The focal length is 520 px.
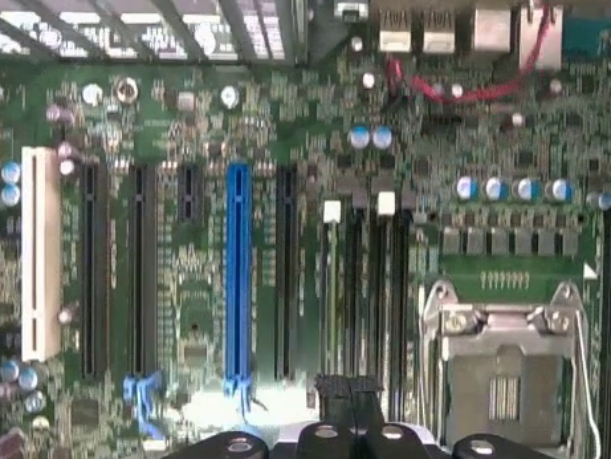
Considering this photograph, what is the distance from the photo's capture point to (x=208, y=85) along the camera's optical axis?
8.86 inches

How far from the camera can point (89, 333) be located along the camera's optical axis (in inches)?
8.77

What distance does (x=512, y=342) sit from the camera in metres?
0.219

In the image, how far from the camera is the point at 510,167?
0.225 m

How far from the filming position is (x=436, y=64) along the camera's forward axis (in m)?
0.222

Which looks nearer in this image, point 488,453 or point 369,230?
point 488,453

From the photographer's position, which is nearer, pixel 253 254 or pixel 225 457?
pixel 225 457

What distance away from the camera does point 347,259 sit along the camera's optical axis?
224mm

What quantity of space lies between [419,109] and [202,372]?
148 millimetres

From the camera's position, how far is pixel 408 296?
0.740 feet

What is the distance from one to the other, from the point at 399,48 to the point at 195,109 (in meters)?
0.089

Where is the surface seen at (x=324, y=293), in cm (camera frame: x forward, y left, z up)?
(22.6, -0.8, -2.8)

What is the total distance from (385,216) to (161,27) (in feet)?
0.360

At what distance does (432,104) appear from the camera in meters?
0.222

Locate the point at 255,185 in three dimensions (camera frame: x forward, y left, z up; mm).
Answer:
(226, 21, 19)

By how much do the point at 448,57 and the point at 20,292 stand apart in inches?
8.19

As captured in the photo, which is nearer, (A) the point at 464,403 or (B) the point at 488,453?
(B) the point at 488,453

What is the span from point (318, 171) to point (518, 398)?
0.132 meters

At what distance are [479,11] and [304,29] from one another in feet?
0.225

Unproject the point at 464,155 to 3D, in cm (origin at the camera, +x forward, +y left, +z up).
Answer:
(22.5, -6.9, 3.2)

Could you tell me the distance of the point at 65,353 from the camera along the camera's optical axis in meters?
0.229
